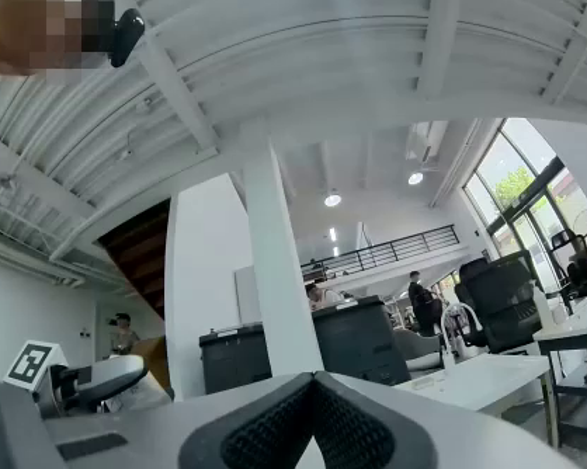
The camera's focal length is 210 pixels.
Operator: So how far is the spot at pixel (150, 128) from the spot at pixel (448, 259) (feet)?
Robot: 24.9 feet
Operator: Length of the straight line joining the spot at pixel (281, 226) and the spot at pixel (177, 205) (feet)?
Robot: 4.0 feet
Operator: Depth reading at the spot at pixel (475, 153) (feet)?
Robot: 14.8 feet
